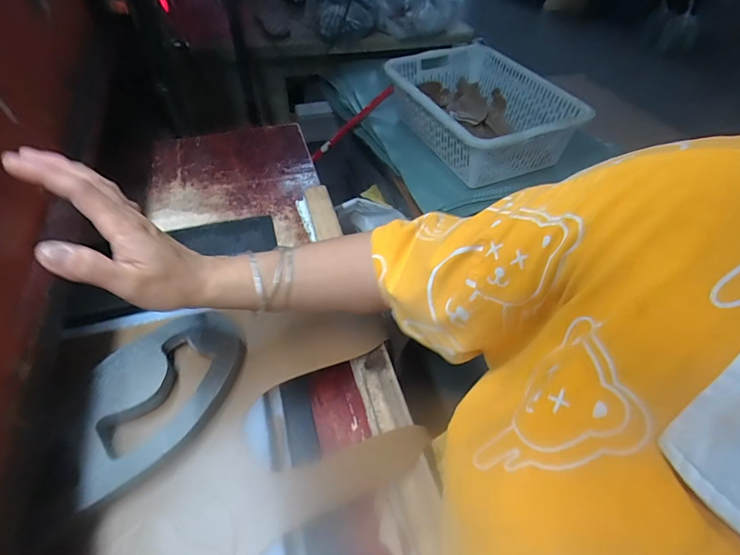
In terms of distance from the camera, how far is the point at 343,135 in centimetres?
141.4

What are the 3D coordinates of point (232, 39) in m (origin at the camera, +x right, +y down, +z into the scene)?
(-0.463, -0.804, 1.383)

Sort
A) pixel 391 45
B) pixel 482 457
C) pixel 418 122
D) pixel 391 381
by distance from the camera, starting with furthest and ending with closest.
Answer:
pixel 391 45 → pixel 418 122 → pixel 391 381 → pixel 482 457

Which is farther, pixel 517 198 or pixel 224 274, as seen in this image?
pixel 224 274

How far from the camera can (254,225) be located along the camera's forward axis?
1.945ft

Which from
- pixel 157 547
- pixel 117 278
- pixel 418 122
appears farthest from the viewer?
pixel 418 122

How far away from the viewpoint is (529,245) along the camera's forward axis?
23.8 centimetres

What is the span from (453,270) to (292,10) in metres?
1.650

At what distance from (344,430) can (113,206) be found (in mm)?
267

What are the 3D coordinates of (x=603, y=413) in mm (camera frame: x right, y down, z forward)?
(105, 61, 185)

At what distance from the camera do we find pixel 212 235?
0.571 metres

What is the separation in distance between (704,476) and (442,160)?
3.440ft

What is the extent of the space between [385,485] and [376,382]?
9.6 cm

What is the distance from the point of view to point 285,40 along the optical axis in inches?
62.06

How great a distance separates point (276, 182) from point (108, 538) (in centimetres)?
50.6

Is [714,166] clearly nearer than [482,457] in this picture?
Yes

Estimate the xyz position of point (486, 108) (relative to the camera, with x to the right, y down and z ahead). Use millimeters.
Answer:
(355, -512, 1247)

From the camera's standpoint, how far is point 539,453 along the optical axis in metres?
0.201

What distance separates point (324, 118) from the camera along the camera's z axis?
6.869ft

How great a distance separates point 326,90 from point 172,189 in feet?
3.725

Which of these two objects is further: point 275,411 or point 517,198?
point 275,411

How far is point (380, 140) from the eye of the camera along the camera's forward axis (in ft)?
4.278

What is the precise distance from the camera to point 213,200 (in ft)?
2.080
